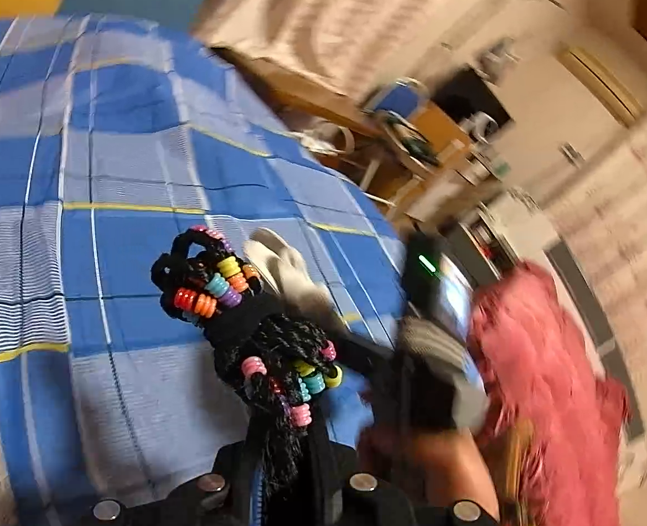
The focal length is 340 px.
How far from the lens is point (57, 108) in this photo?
0.342 meters

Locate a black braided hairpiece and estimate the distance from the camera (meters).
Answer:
(263,349), 0.102 meters

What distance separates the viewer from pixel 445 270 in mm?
197

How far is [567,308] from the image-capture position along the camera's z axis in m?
2.146

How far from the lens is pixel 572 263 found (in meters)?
2.193

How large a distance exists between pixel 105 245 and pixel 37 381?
0.146m

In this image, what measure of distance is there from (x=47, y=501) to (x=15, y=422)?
0.182 feet

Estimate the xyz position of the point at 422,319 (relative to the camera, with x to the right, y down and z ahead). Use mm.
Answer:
(57, 31, 188)

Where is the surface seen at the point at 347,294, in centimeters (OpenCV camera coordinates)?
(3.2, 4.1, 45.3)

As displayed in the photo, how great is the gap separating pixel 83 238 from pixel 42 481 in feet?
0.697

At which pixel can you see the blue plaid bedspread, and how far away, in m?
[83, 161], 0.308 m

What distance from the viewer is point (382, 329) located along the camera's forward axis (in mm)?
456

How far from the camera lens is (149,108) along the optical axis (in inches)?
16.04

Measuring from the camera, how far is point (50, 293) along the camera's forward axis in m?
0.205

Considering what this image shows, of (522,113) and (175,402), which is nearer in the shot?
(175,402)

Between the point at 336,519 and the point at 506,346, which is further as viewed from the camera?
the point at 506,346

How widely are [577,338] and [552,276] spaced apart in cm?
61.1

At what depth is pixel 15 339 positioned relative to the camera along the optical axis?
163mm

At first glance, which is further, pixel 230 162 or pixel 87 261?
pixel 230 162
